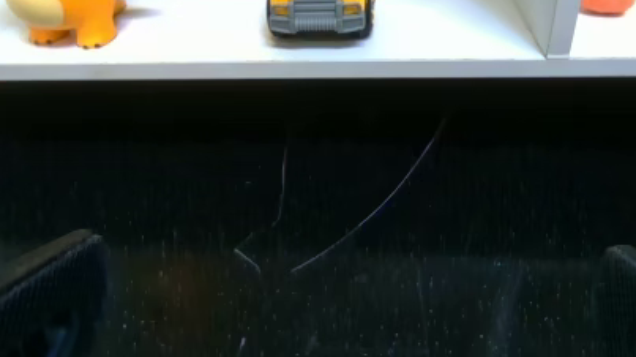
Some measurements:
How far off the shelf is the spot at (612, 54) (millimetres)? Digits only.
0
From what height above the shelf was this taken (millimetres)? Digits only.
141
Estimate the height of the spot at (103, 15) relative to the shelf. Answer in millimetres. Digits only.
18
